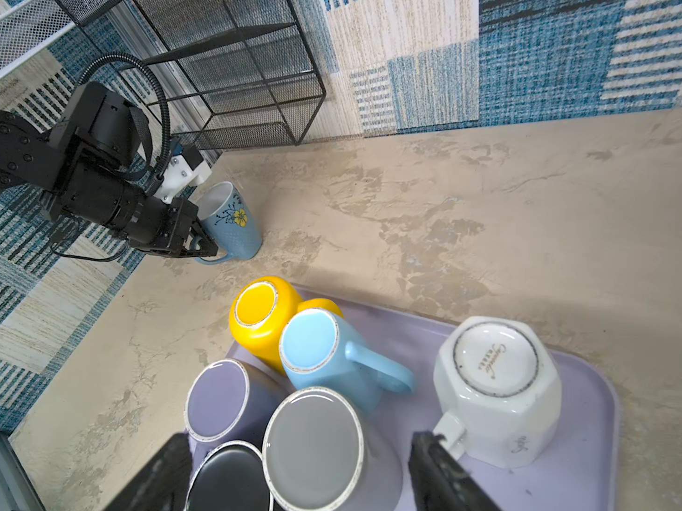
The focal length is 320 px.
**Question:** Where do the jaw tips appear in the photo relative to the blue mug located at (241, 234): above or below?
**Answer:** below

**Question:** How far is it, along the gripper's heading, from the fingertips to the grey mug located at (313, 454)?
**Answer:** 7.6 centimeters

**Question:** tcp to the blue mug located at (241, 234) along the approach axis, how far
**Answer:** 40.4 centimeters

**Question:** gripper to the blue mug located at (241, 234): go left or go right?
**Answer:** left

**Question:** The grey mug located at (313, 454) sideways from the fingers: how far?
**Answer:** right 1.0 centimeters

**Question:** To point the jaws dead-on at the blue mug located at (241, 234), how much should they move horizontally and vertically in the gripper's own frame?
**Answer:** left 8.7 centimeters, down 8.0 centimeters

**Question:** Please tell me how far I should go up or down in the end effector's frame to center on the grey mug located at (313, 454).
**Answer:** down 10.8 centimeters

